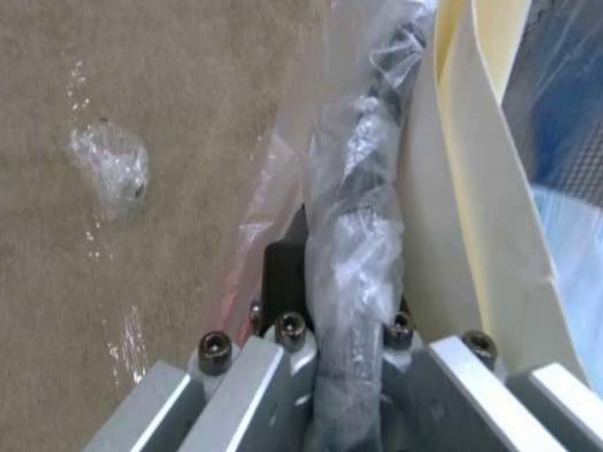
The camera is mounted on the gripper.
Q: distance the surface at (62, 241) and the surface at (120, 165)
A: 9.8 cm
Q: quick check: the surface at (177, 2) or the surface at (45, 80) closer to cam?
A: the surface at (45, 80)
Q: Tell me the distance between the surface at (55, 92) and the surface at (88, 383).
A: 30.0 cm
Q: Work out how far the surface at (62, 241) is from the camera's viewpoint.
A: 44.3 cm
